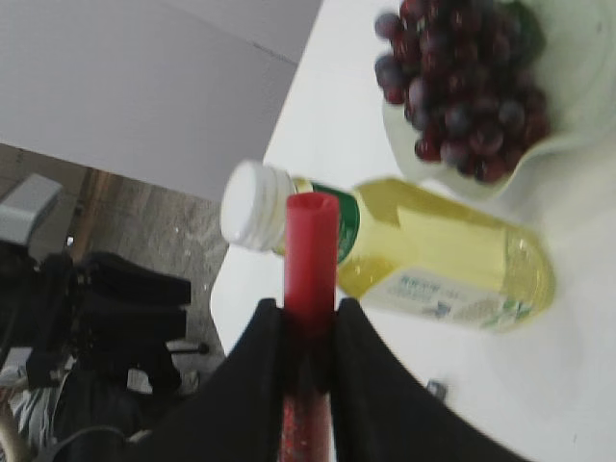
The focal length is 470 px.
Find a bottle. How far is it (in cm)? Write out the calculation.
Position in the image: (420, 254)
Endpoints: (375, 307), (401, 181)
Span in the image = sqrt((401 - 375)^2 + (307 - 181)^2) = 129 px
Physical span: about 7.1 cm
Depth = focal length * physical span / span in the image = 470 * 7.1 / 129 = 25.9 cm
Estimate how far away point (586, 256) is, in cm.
28.4
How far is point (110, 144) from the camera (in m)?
1.180
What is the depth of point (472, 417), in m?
0.324
